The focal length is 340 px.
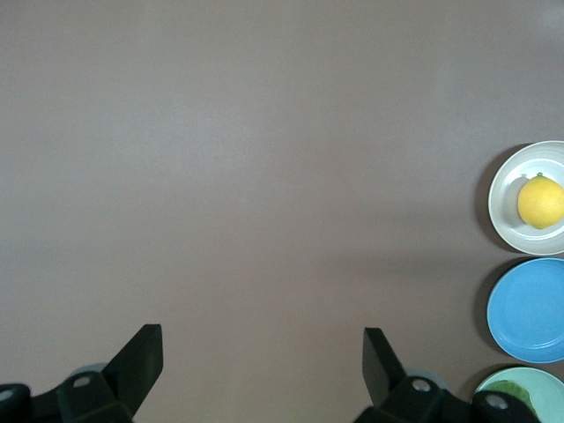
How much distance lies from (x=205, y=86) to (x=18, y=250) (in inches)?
18.94

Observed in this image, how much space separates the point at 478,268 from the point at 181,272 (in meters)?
0.55

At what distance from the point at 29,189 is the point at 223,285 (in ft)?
1.34

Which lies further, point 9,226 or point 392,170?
point 9,226

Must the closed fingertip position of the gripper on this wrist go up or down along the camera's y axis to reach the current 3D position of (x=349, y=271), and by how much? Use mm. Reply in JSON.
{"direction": "down", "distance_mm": 42}

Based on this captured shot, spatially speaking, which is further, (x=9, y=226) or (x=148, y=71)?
(x=9, y=226)

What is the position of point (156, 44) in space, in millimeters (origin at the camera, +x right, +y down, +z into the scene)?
(-226, -301, 598)

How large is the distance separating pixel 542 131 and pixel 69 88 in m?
0.84

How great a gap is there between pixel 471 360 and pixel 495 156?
1.257 feet

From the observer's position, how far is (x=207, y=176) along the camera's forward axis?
24.49 inches

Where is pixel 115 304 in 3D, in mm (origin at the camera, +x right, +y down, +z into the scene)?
(-328, 173, 659)

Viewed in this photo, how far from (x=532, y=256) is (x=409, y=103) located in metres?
0.36

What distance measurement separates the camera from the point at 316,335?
2.130 feet

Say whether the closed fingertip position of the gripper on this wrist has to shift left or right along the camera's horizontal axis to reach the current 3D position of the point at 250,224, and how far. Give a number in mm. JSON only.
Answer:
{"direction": "left", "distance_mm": 52}

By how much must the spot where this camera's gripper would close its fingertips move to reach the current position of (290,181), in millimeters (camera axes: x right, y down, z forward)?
(20, -124, 452)

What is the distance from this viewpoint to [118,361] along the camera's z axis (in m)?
0.12

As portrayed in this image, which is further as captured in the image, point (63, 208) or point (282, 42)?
point (63, 208)

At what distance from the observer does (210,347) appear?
0.66 metres

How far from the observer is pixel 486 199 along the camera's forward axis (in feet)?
1.99

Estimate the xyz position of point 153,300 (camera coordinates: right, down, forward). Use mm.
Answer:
(-252, 163, 655)

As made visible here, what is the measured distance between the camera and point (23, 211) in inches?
25.36

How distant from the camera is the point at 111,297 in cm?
65.8

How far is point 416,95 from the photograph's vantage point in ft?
1.94

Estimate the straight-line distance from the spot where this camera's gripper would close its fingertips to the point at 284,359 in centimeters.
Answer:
53.9

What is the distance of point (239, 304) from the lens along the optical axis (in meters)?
0.65
